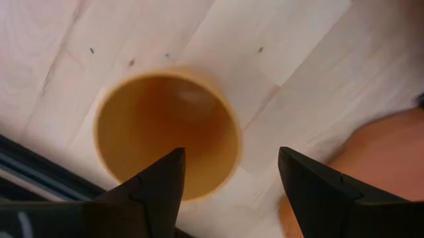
How far does the camera sit from point (195,106) in inches? About 8.3 inches.
depth of point (215,216)
Answer in inches. About 10.4 inches.
Tell me the distance between point (91,20) and point (344,222). Answer in inches. About 8.7 inches.
